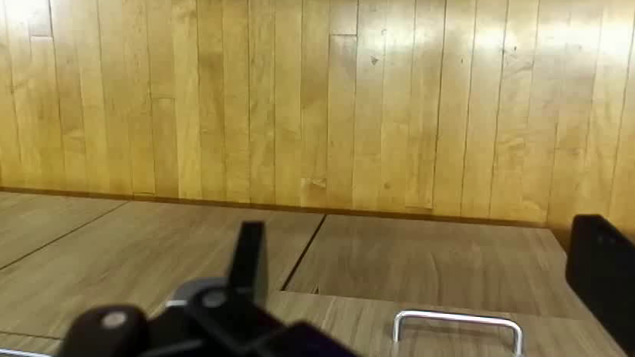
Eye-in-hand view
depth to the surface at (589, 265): 6 inches
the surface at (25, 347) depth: 25 inches
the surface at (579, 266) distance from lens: 6 inches
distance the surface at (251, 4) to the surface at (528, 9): 22 inches
